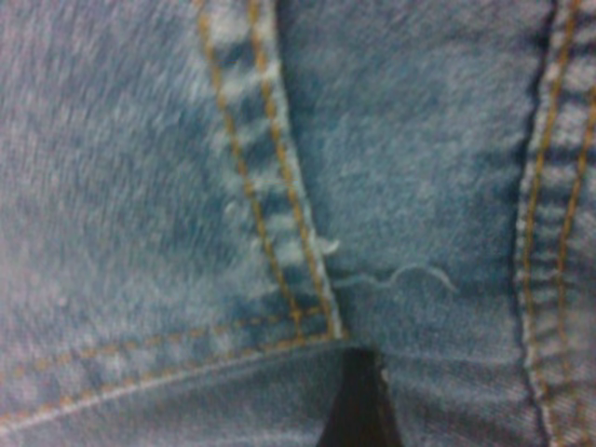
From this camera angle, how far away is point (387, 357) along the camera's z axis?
11.5 centimetres

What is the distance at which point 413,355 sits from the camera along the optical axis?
11.5cm

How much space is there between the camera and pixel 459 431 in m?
0.118

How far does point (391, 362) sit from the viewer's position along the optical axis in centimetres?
11.4

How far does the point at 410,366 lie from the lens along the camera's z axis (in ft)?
0.374
